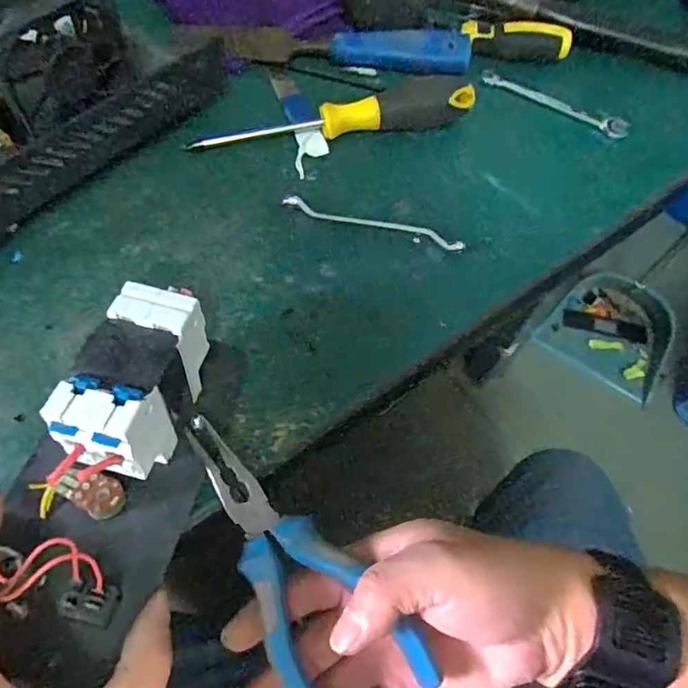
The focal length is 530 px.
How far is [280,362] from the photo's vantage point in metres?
0.30

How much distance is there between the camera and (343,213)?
358 mm

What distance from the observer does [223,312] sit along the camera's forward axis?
1.033 feet

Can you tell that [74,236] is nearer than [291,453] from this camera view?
No

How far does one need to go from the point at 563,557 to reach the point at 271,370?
174 millimetres

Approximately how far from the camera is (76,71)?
1.069 feet

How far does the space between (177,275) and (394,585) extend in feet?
0.70

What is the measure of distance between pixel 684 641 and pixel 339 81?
0.41m

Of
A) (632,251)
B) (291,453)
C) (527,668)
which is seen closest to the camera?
(527,668)

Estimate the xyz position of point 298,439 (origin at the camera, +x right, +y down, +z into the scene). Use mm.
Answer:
(-25, 52, 286)

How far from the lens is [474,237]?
1.160 feet

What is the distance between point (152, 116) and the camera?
1.187 ft

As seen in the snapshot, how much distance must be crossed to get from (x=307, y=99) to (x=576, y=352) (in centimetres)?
103.8

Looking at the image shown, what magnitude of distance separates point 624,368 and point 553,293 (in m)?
0.23

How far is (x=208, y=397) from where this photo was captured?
0.29m

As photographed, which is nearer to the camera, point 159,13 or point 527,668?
point 527,668

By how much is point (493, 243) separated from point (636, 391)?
3.489 feet

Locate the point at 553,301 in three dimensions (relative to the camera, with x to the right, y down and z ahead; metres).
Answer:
(0.487, -0.099, 1.236)

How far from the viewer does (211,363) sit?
296 mm

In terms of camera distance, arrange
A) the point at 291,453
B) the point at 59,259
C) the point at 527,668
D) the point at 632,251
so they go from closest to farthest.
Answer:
the point at 527,668 → the point at 291,453 → the point at 59,259 → the point at 632,251

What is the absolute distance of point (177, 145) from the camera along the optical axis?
366 mm

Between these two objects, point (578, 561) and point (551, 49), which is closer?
point (578, 561)

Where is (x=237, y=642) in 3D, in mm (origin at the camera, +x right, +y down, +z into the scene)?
(-48, 136, 241)
